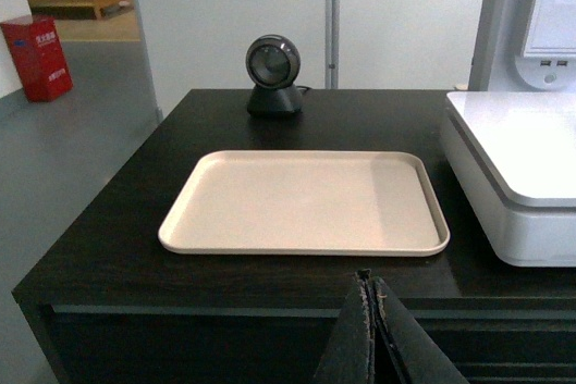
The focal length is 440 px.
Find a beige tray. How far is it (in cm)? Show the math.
Position in the image: (245, 201)
Opposite edges: (177, 201), (438, 204)
Span in pixels = √((438 - 177)² + (204 - 201)²) = 261 px
Real span ≈ 30.1 cm
Distance from the camera = focal length × real span / span in pixels = 440 × 30.1 / 261 = 50.7 cm
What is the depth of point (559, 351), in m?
0.407
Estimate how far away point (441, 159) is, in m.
0.619
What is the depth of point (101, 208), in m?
0.514
